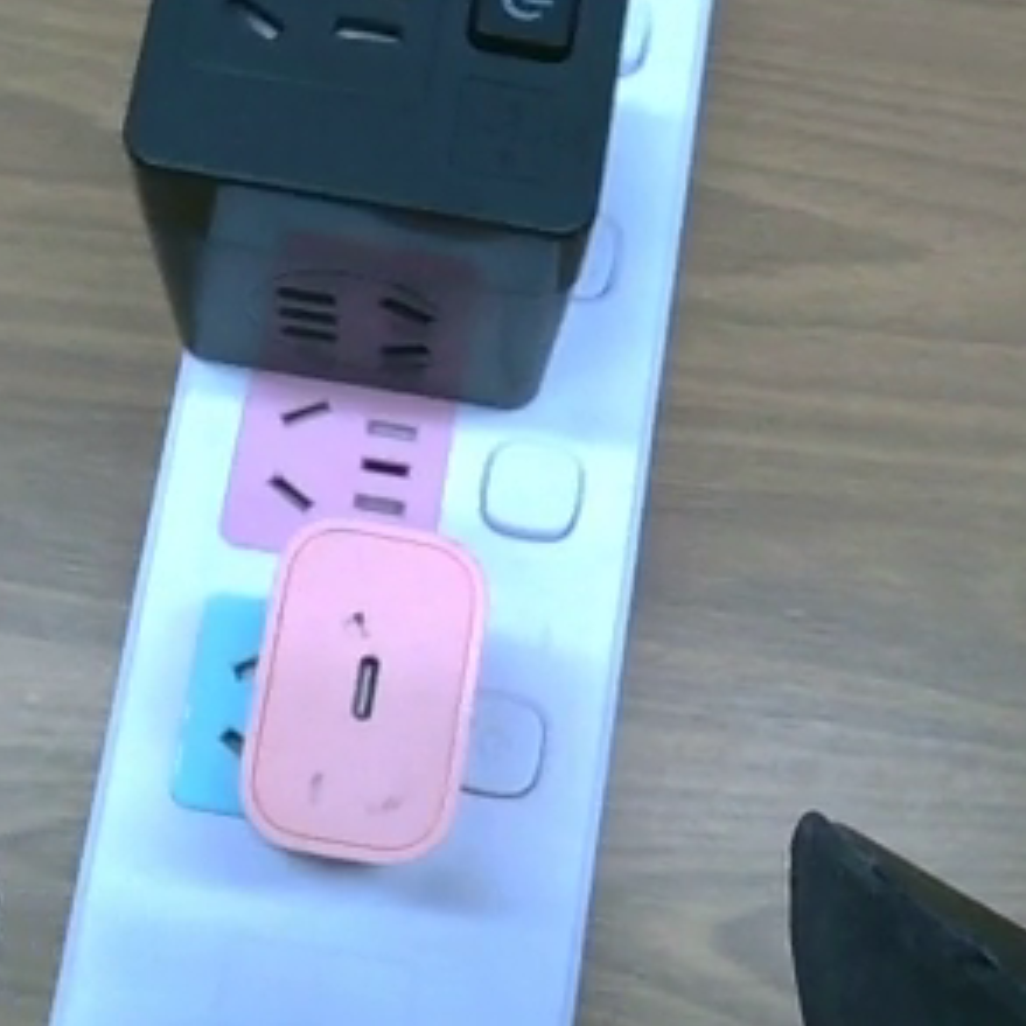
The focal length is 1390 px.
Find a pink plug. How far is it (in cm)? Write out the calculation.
Position in the image: (369, 667)
Edge pixels: (339, 860), (388, 527)
Apparent span = sqrt((388 - 339)^2 + (860 - 527)^2) = 337 px
Physical span: about 4.4 cm
Distance from the camera = focal length * physical span / apparent span = 1390 * 4.4 / 337 = 18.1 cm
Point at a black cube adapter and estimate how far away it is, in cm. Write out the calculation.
Position in the image: (369, 117)
Edge pixels: (140, 55), (611, 129)
Apparent span = sqrt((611 - 140)^2 + (129 - 55)^2) = 477 px
Physical span: about 5.8 cm
Distance from the camera = focal length * physical span / apparent span = 1390 * 5.8 / 477 = 16.9 cm
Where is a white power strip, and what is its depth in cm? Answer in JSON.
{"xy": [243, 975], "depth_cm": 20.8}
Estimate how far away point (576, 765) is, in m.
0.21
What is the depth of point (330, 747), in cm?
17.6
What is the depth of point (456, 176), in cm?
16.8
